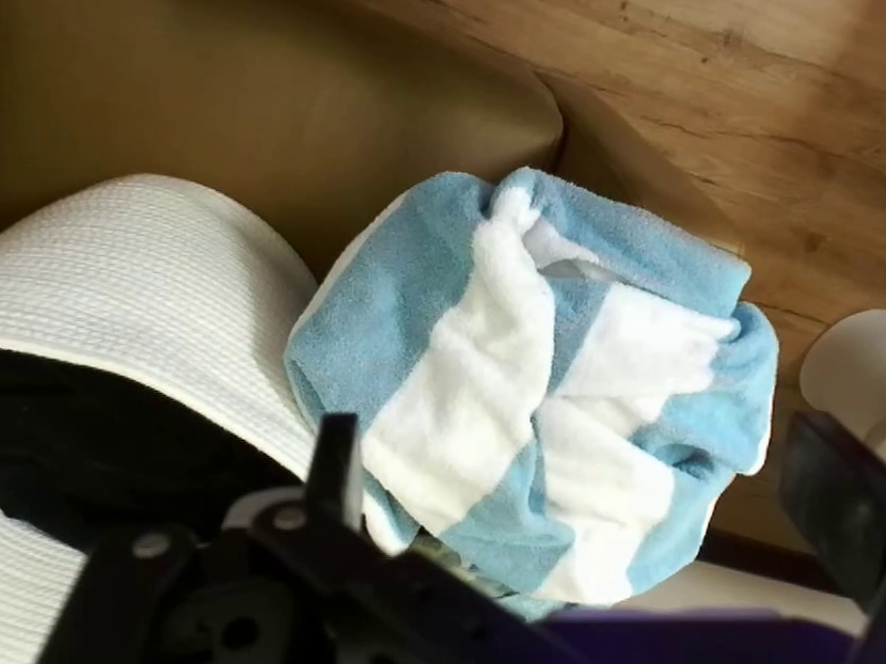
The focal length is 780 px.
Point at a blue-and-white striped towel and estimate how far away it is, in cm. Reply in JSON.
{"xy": [533, 336], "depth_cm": 53.4}
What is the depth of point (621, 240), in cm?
57.7
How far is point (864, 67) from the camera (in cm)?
121.2
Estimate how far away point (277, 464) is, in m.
0.738
